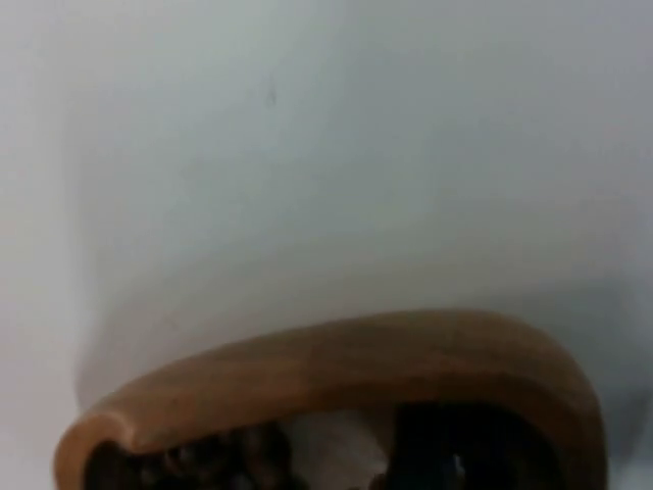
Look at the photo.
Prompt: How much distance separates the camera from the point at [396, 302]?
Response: around 11.6 cm

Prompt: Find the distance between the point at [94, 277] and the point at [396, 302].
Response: around 5.7 cm

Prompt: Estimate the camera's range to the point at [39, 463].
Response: around 13.2 cm

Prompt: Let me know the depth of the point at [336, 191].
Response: around 11.1 cm

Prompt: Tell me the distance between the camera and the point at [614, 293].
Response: around 11.3 cm

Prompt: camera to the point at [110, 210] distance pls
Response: around 11.4 cm

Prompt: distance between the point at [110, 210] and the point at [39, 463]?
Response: around 5.8 cm

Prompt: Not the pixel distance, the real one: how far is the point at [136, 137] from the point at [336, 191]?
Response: around 3.6 cm

